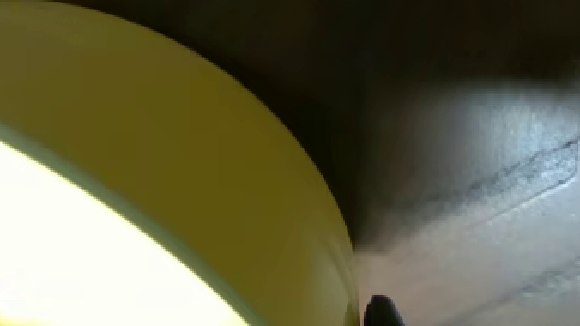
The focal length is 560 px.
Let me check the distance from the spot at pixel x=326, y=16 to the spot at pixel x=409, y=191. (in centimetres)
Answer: 3.4 cm or so.
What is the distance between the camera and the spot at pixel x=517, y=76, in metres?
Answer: 0.080 m or so.
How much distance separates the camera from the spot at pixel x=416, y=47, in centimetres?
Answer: Approximately 8.2 cm.
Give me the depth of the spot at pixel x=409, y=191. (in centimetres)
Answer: I'd say 9.6 cm.
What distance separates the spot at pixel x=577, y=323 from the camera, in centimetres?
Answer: Approximately 10.4 cm.
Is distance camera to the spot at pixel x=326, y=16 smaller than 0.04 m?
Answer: no
